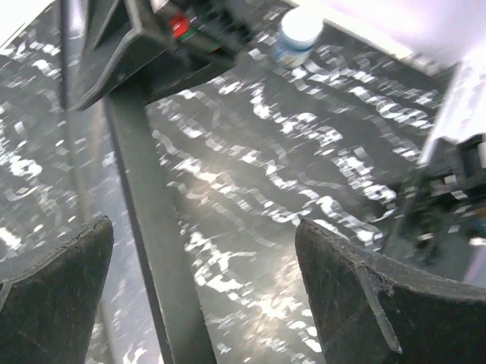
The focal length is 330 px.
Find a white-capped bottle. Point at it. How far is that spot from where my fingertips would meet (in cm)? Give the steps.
Where the fingertips would meet: pixel (202, 224), depth ≈ 14.9 cm
White-capped bottle: pixel (295, 34), depth ≈ 52.7 cm
Ahead = object depth - fingertip depth = 52.7 - 14.9 = 37.8 cm
Right of the fingertips ≈ 14.3 cm
Down from the fingertips ≈ -26.1 cm
Distance = sqrt(ahead^2 + right^2 + down^2) = sqrt(37.8^2 + 14.3^2 + (-26.1)^2) = 48.1 cm
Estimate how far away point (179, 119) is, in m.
0.542
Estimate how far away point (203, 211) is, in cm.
49.7
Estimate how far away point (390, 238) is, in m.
0.500
